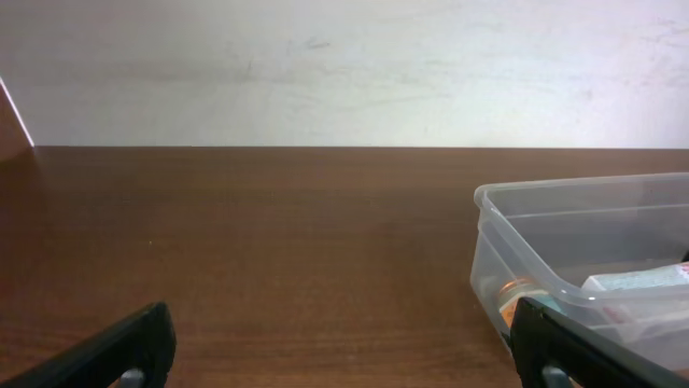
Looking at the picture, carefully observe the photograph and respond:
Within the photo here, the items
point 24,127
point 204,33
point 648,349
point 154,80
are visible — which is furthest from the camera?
point 24,127

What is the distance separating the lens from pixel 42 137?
621 mm

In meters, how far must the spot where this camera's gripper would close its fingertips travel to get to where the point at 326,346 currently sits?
0.205

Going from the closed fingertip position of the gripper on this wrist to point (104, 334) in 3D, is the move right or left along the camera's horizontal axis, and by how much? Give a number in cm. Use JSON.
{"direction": "left", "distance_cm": 5.0}

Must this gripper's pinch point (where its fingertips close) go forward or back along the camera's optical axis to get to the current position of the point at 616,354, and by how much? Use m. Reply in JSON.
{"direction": "back", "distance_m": 0.031}

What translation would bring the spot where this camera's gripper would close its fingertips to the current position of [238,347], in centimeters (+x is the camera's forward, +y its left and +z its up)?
(18.3, 8.5, -8.8)

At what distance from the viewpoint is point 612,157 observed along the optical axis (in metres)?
0.595

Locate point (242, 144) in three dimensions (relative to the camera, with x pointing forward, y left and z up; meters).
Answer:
(0.630, 0.185, 0.090)

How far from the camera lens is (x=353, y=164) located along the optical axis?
56.8 centimetres

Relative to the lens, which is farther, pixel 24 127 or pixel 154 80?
pixel 24 127

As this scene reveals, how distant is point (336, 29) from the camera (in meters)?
0.534

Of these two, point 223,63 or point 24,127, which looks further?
point 24,127

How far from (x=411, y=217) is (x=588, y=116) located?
1.344 feet

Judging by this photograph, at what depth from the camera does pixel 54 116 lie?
23.67 inches

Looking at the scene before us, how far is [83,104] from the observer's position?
590 millimetres

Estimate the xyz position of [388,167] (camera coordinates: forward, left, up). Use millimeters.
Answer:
(557, -68, 43)

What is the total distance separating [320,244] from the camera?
15.42 inches

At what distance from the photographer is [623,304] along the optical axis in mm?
205

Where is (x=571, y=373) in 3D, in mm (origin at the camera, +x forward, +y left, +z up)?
(72, -47, -37)

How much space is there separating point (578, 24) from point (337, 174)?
0.432 m

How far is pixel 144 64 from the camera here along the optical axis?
0.558m

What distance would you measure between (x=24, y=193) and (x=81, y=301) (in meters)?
0.285

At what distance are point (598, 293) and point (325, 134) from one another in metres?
0.487

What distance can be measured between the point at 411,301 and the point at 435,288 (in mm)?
31

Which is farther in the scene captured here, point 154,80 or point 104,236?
point 154,80

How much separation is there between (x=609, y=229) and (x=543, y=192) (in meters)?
0.099

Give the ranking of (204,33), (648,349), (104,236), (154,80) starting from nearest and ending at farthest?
(648,349) < (104,236) < (204,33) < (154,80)
